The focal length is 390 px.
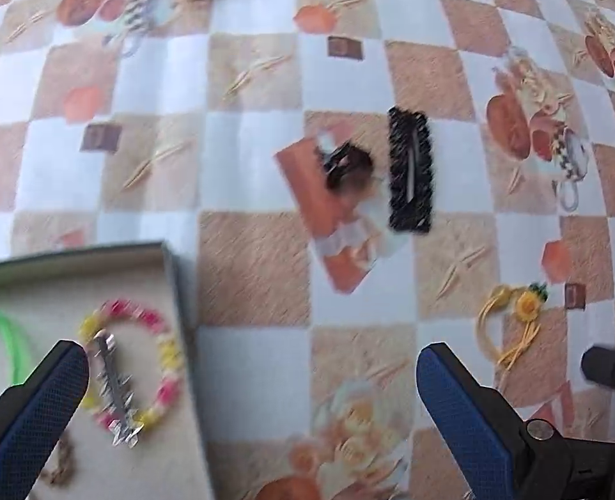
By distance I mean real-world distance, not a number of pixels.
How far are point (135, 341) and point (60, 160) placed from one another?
0.416 ft

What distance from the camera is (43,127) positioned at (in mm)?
214

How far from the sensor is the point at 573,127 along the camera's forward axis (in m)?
0.27

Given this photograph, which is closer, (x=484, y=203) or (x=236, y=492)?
(x=236, y=492)

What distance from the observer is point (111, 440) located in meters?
0.19

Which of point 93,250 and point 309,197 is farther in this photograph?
point 309,197

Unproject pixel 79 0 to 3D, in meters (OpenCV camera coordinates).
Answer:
(-0.179, -0.205, 0.234)

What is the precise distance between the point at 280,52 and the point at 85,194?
162mm

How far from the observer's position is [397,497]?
0.21 meters

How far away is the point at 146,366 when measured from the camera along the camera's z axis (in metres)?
0.20

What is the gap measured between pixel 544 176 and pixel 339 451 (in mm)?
241

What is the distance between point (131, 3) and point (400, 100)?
218 millimetres

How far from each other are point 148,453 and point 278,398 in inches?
3.24

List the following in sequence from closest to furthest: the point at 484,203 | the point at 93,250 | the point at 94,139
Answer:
the point at 93,250 < the point at 94,139 < the point at 484,203

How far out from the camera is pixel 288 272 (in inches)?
8.84

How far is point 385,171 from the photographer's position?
0.796ft

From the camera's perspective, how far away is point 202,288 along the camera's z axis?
0.709 feet

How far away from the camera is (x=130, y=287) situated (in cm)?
20.6

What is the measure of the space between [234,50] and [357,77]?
3.43 inches

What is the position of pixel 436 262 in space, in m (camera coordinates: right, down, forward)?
(0.081, 0.008, 0.237)

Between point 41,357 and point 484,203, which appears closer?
point 41,357

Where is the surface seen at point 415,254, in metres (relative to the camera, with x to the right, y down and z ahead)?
(0.066, 0.003, 0.236)

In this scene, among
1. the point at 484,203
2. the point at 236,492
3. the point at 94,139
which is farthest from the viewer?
the point at 484,203
